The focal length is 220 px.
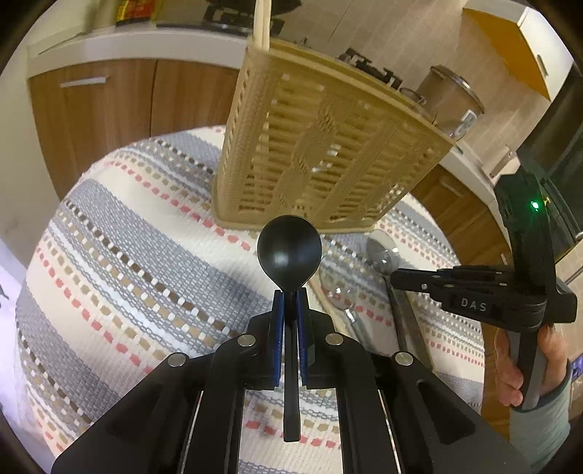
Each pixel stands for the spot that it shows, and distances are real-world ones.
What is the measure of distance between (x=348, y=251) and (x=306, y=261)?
112 millimetres

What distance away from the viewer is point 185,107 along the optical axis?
0.328m

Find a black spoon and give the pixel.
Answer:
[289, 251]

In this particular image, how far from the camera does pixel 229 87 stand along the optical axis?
0.309m

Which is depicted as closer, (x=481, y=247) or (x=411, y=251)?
(x=411, y=251)

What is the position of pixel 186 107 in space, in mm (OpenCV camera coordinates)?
(-193, -247, 328)

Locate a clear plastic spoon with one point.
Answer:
[336, 295]

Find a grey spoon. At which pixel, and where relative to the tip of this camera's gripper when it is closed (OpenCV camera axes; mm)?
(383, 255), offset (107, -18, 116)

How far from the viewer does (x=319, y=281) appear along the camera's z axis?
0.196 m

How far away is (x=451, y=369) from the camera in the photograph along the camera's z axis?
193 mm

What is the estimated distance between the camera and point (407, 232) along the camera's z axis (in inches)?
11.54

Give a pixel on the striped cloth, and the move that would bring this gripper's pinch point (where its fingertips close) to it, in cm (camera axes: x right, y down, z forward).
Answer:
(120,263), offset (-13.2, -1.8, 0.6)

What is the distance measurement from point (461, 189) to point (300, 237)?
27.70 inches

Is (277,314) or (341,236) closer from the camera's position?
(277,314)

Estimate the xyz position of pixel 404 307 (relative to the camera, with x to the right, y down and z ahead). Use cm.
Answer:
(12.3, 7.3, 21.5)

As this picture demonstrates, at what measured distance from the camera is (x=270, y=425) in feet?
0.382

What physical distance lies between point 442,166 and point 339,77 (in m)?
0.559

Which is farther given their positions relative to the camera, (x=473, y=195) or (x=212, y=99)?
(x=473, y=195)

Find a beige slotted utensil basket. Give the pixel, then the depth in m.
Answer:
[321, 153], 0.138 m

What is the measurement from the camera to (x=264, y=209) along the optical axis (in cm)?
18.1

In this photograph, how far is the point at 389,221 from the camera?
288 mm

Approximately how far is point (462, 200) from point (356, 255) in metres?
0.653
